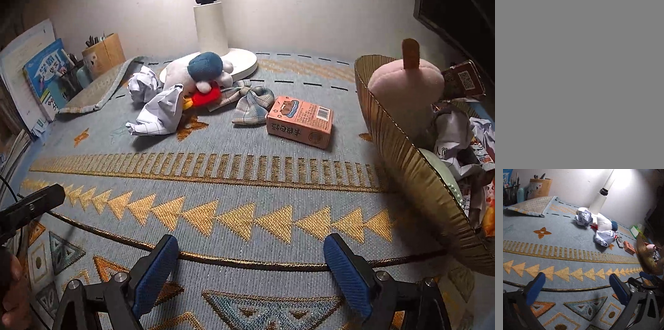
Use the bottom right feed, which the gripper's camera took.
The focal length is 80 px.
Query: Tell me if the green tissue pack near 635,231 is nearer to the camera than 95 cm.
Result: Yes
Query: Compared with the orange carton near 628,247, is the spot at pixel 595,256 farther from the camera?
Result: No
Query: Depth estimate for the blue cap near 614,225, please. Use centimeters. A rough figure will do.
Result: 23
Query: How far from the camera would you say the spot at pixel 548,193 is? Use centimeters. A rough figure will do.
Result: 23
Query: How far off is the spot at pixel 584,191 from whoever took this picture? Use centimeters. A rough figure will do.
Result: 29
